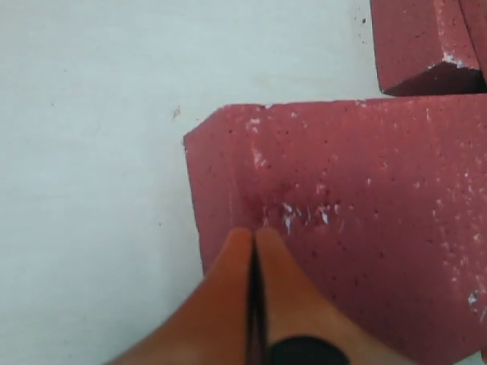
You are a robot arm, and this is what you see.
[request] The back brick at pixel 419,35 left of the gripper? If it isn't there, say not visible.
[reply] No.
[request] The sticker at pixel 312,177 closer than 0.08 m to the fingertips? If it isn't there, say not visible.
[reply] not visible
